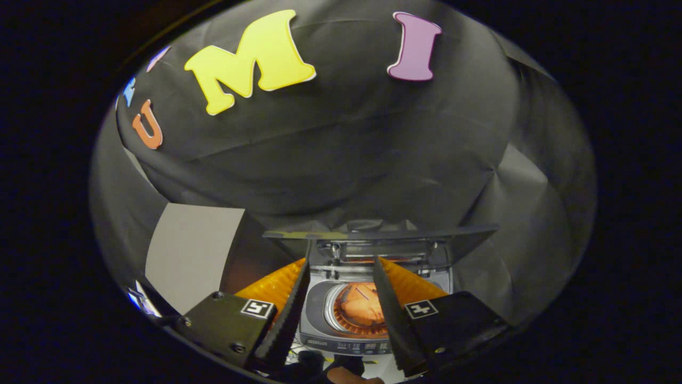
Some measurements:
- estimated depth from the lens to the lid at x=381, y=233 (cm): 21.1
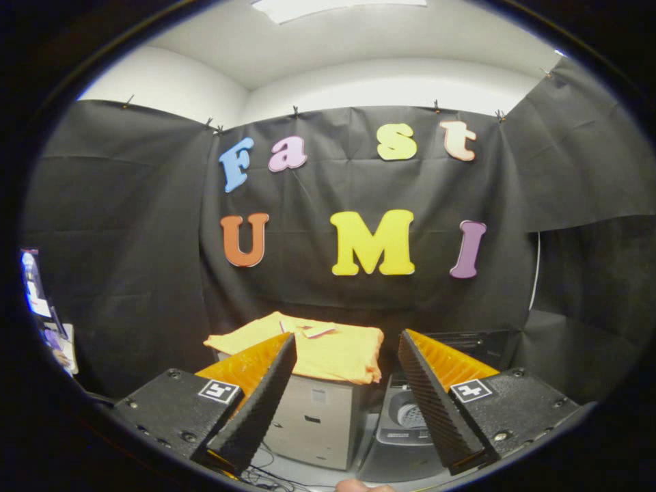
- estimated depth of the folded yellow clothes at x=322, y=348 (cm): 47.5
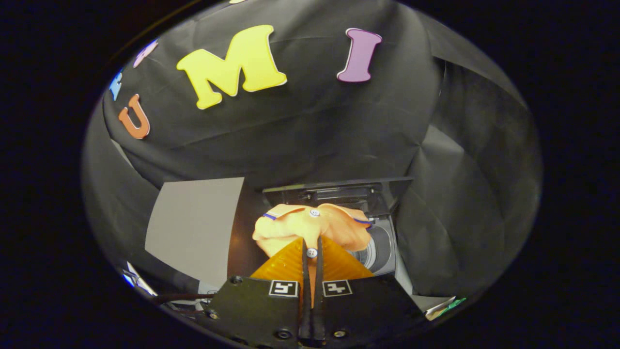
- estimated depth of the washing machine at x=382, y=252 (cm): 43.2
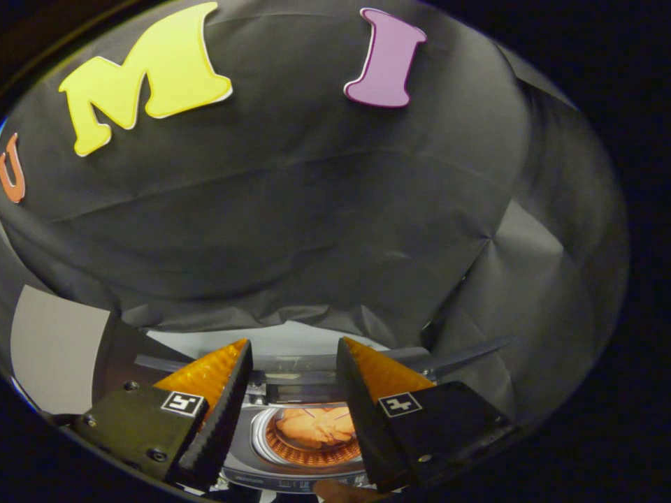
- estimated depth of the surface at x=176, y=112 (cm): 22.2
